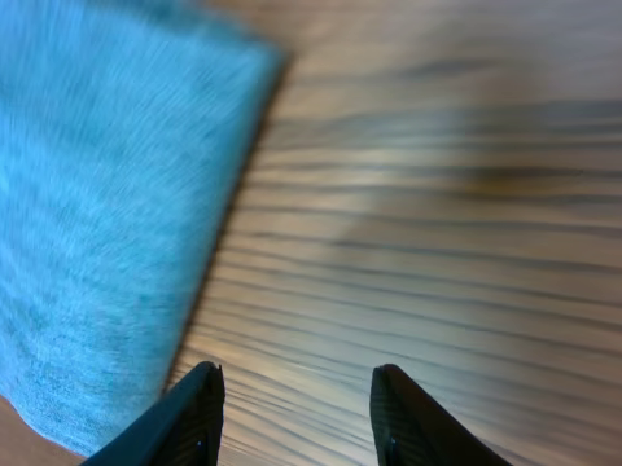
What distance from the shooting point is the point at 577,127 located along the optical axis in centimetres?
11.5

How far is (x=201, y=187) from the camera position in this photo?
0.157m

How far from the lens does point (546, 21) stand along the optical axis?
0.110 m

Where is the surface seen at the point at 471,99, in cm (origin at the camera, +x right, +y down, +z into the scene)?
(4.6, -3.8, 12.1)

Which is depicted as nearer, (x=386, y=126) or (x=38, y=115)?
(x=386, y=126)

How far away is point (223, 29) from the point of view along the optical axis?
14.0cm

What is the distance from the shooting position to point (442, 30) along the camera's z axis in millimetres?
119

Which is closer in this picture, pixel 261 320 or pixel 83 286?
pixel 261 320

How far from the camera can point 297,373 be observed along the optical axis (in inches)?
6.72

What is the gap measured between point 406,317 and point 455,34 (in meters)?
0.090

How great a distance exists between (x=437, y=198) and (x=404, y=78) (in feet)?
0.124

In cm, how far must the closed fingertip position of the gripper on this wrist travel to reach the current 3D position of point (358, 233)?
6.4

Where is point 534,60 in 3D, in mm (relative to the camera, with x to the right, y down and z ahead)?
(60, -46, 114)

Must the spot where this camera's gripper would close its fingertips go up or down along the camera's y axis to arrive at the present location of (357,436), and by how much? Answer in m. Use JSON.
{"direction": "down", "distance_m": 0.048}

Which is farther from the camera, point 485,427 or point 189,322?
point 189,322

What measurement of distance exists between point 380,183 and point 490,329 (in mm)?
60

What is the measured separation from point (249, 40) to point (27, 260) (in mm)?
161

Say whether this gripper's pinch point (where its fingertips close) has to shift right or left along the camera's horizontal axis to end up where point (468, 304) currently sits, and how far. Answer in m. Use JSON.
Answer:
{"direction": "right", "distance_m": 0.055}

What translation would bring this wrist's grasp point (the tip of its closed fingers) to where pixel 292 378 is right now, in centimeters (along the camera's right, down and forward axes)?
(-0.4, 2.5, 7.8)

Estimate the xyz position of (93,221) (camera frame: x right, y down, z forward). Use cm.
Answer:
(-9.6, -0.5, 18.1)

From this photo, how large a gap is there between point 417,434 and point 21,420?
0.291m

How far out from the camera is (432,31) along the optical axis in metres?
0.120

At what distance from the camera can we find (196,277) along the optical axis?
17.3cm

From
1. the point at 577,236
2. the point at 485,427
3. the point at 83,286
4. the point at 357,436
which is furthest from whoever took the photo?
the point at 83,286

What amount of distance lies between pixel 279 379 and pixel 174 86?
0.402 ft

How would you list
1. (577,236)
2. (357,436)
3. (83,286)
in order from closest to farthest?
(577,236)
(357,436)
(83,286)

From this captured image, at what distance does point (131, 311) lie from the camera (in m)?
0.188
